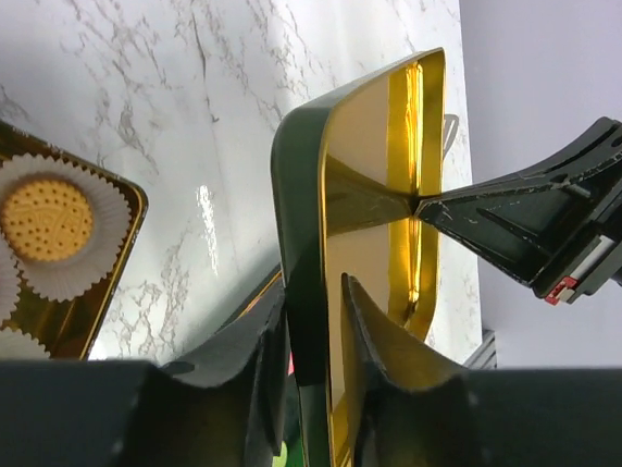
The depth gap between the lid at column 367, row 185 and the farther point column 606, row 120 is 1.5 in.
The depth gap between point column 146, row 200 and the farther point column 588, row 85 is 14.6 in.
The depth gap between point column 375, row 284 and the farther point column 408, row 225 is 1.5 in.
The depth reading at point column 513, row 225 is 9.9 in.
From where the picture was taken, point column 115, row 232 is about 10.4 in away.
